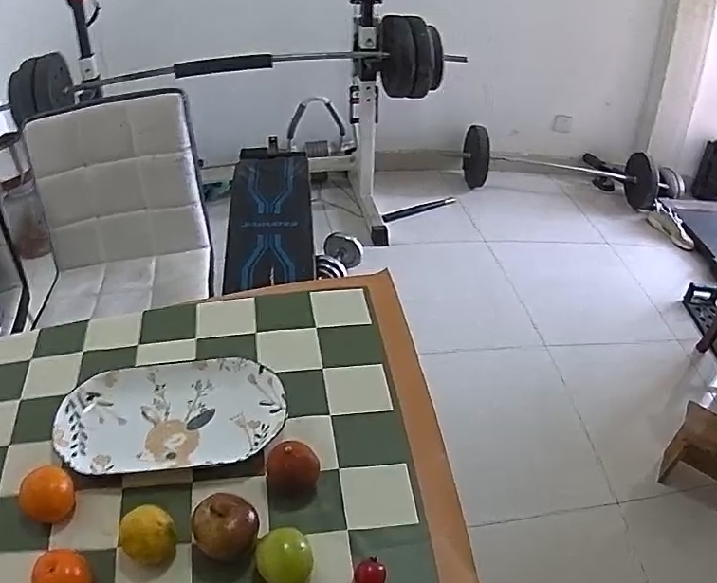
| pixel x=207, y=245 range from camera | 1.40 m |
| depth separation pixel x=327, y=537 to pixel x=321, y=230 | 1.73 m |
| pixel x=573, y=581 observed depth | 1.20 m |
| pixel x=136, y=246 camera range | 1.35 m |
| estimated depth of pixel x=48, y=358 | 0.71 m |
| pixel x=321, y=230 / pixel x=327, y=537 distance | 1.79 m |
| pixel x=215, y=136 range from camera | 2.37 m |
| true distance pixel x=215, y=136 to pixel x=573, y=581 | 2.08 m |
